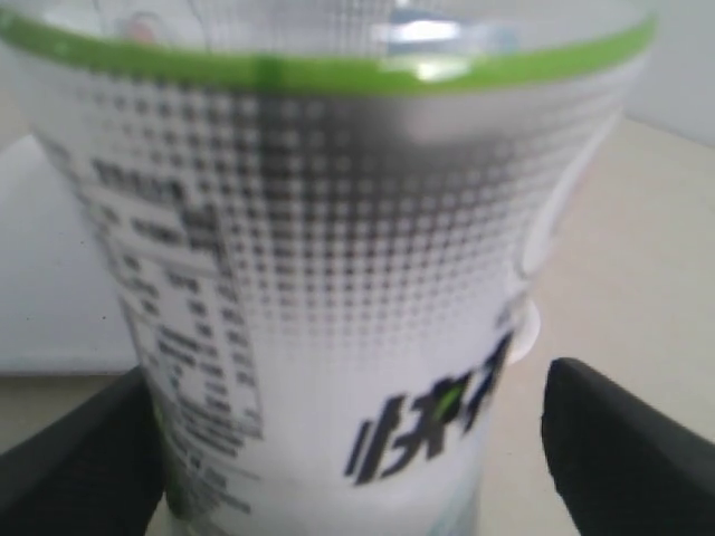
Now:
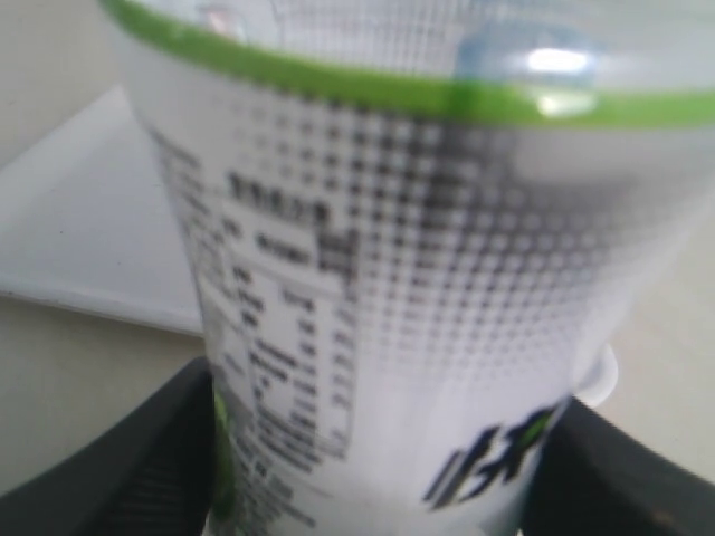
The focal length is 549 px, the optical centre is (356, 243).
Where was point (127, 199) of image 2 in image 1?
[41, 270]
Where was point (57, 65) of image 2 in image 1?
out of view
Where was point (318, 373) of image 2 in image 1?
moved
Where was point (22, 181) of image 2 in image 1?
out of view
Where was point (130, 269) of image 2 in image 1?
[49, 340]
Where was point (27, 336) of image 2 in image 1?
out of view
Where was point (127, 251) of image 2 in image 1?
[45, 323]
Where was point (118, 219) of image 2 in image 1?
[34, 292]
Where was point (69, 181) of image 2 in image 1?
out of view
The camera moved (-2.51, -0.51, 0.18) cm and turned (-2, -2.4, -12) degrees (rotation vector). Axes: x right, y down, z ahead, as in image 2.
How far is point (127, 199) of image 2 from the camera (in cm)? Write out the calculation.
Same point in image 1: (41, 270)
Lens distortion: small
Corrected for the turn = (41, 270) rotated by (2, 2.4, 12) degrees = (74, 188)
Shift in x = 74 - 127 = -53 px
Pixels from centre = 74 - 356 = -282 px
Depth = (focal length * move right - pixels from centre * move ahead) / shift = (549 * (-2.51) - (-282) * 0.18) / (-53) = (-1377.99 - (-50.76)) / (-53) = -1327.23 / (-53) = 25.0 cm
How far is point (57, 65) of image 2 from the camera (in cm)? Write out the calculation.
Same point in image 1: out of view, so can't triangulate
Estimated depth: about 35.3 cm
